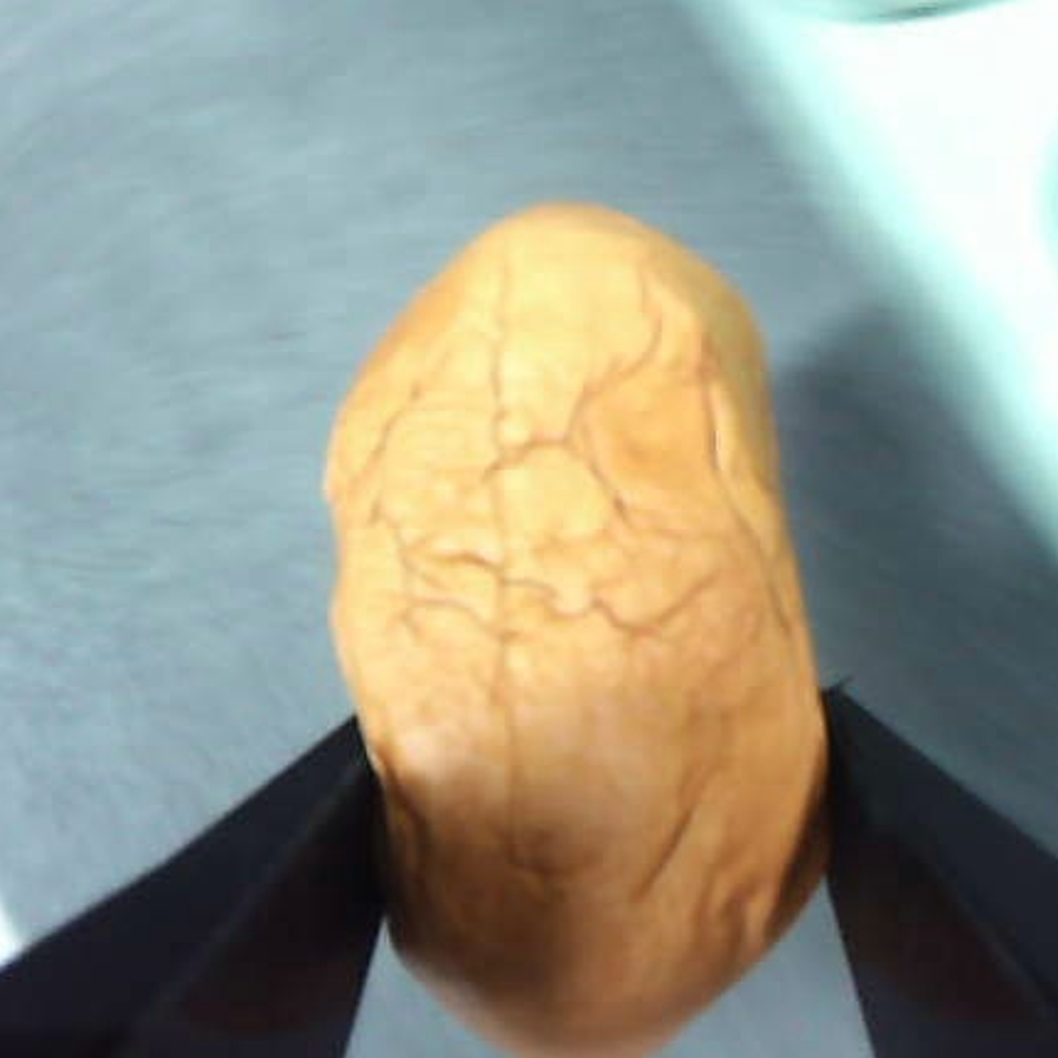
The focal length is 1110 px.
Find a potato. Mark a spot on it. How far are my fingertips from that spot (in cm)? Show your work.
Where the fingertips would meet: at (611, 732), depth ≈ 12.3 cm
Potato: at (572, 756), depth ≈ 9.6 cm
Forward = object depth − fingertip depth = 9.6 − 12.3 = -2.7 cm
Right of the fingertips ≈ -0.4 cm
Down from the fingertips ≈ -0.5 cm
Straight-line distance = √(forward² + right² + down²) = √((-2.7)² + (-0.4)² + (-0.5)²) = 2.8 cm
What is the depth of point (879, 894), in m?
0.10
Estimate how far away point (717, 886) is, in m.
0.10
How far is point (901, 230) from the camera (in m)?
0.18
